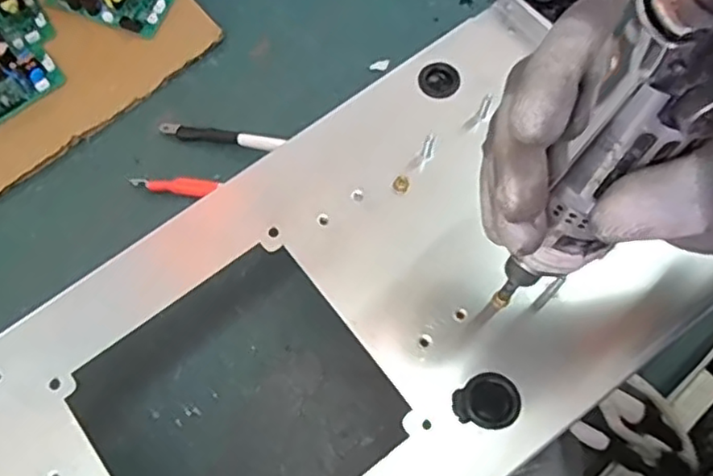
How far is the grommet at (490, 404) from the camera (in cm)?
34.3
